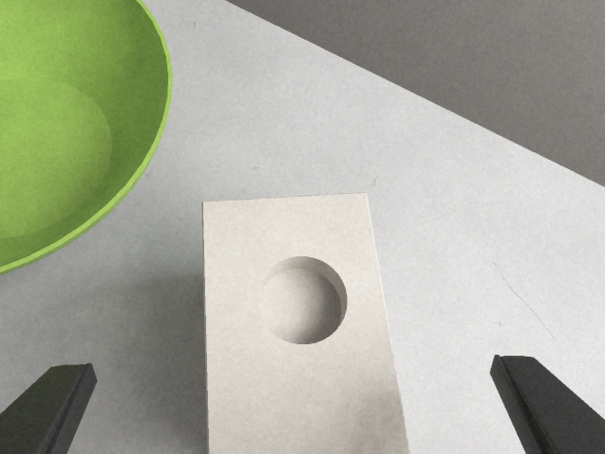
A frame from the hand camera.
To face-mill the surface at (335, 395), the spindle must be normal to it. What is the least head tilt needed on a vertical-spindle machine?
about 0 deg
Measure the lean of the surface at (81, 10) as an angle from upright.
about 35 deg
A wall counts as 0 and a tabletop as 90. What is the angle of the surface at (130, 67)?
about 39 deg
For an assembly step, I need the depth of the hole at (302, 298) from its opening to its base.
about 11 millimeters
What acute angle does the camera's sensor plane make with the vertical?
about 67 deg
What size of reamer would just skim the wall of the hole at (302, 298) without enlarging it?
about 25 millimeters
